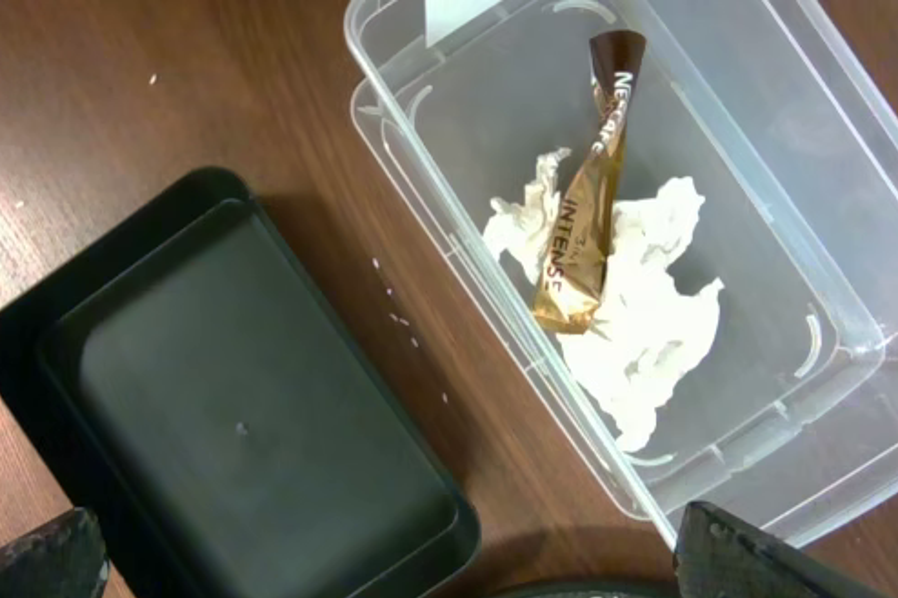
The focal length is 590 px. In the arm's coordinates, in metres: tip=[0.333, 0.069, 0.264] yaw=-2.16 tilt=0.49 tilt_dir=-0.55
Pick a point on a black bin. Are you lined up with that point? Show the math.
Black bin: at (251, 457)
Going straight down, the gripper lands at: (402, 400)
Gap right in the image: about -0.093 m
Gap up in the image: about -0.037 m
Image right, in the arm's axes = (cos(yaw), sin(yaw)) = (cos(-2.16), sin(-2.16)) = (-0.556, -0.831)
Image up, in the arm's axes = (-sin(yaw), cos(yaw)) = (0.831, -0.556)
Move = gap right * image right + gap up * image up = -0.093 * (-0.556, -0.831) + (-0.037) * (0.831, -0.556) = (0.021, 0.098) m
Goal = tip + move = (0.333, 0.069) + (0.021, 0.098) = (0.354, 0.167) m
Length of the move = sqrt(0.021^2 + 0.098^2) = 0.100 m
Lined up (within 0.02 m)? 0.100 >= 0.02, so no
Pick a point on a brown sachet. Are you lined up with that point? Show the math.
Brown sachet: at (586, 202)
Going straight down, the gripper lands at: (402, 400)
Gap right in the image: about 0.104 m
Gap up in the image: about 0.115 m
Image right, in the arm's axes = (cos(yaw), sin(yaw)) = (cos(-2.16), sin(-2.16)) = (-0.556, -0.831)
Image up, in the arm's axes = (-sin(yaw), cos(yaw)) = (0.831, -0.556)
Move = gap right * image right + gap up * image up = 0.104 * (-0.556, -0.831) + 0.115 * (0.831, -0.556) = (0.038, -0.150) m
Goal = tip + move = (0.333, 0.069) + (0.038, -0.150) = (0.371, -0.081) m
Length of the move = sqrt(0.038^2 + (-0.150)^2) = 0.155 m
Lined up (within 0.02 m)? 0.155 >= 0.02, so no
